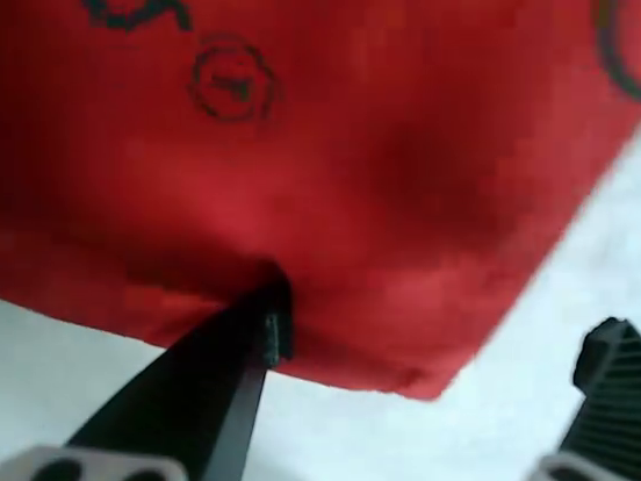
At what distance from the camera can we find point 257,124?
11.0 cm

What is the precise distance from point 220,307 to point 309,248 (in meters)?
0.04

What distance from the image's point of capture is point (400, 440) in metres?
0.20

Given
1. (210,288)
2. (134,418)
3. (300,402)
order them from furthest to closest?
1. (300,402)
2. (210,288)
3. (134,418)

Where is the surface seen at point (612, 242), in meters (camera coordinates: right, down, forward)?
(0.069, 0.000, 0.124)

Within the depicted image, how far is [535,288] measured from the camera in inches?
5.37

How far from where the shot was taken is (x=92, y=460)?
7.4cm

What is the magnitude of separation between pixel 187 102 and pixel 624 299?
0.392 ft

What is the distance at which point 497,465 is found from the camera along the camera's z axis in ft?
0.69

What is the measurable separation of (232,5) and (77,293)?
0.09 metres

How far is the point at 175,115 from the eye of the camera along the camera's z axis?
11.0cm

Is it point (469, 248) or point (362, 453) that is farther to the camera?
point (362, 453)

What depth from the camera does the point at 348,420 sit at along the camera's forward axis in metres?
0.19

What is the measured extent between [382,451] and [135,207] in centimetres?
13.7

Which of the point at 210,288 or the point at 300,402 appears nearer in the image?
the point at 210,288

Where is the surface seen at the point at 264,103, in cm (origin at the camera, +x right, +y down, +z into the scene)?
(-1.2, -2.8, 10.7)

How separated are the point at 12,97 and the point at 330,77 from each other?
6.6 cm

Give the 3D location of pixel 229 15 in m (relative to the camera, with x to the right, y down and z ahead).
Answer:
(-0.017, -0.041, 0.095)

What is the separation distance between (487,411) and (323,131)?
121 mm

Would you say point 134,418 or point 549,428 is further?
point 549,428

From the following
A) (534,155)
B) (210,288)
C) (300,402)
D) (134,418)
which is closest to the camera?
(134,418)

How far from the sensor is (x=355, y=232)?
0.13m

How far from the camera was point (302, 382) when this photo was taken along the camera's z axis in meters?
0.17
